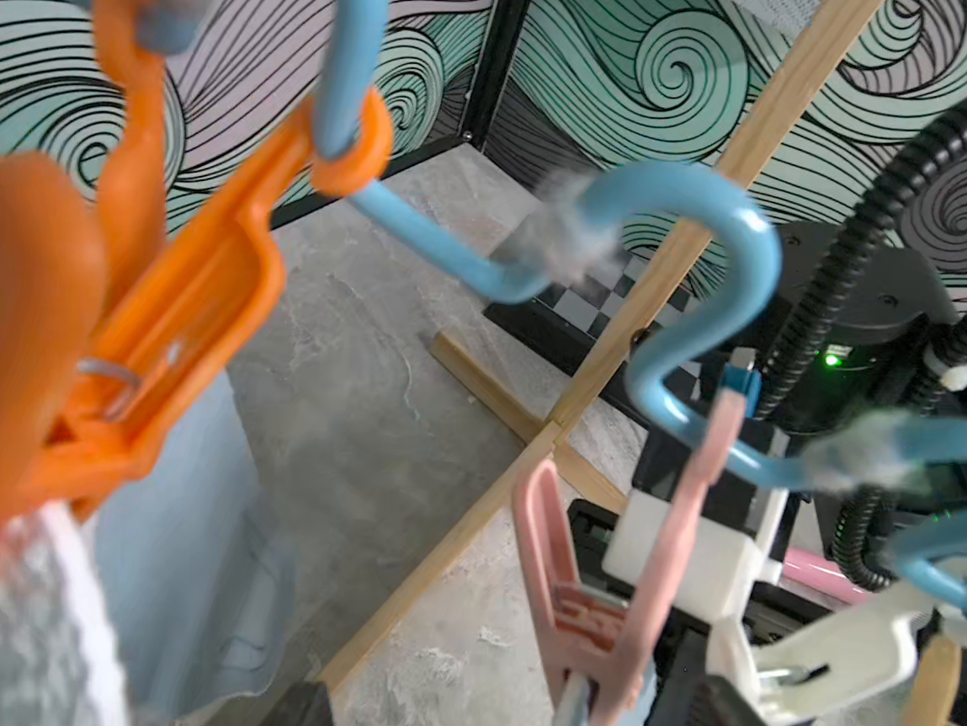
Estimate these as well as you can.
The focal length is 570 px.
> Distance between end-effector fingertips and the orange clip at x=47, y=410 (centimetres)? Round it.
Close to 8 cm.
